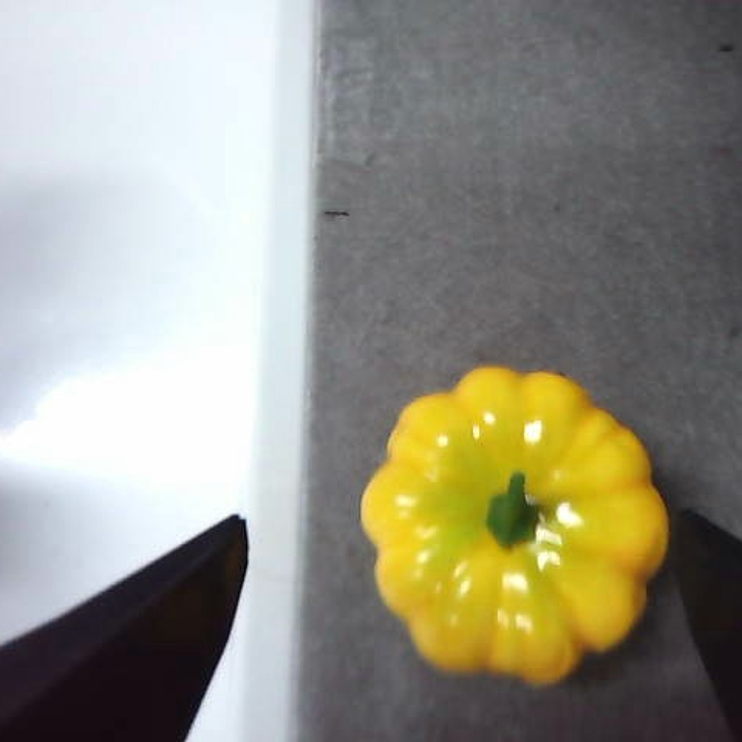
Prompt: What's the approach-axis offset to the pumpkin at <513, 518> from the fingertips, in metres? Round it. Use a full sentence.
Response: In the gripper's forward direction, the gap from the tips to the pumpkin at <513, 518> measures 0.04 metres.

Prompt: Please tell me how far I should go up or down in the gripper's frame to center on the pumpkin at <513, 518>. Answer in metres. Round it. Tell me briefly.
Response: You'd move 0.02 metres down.

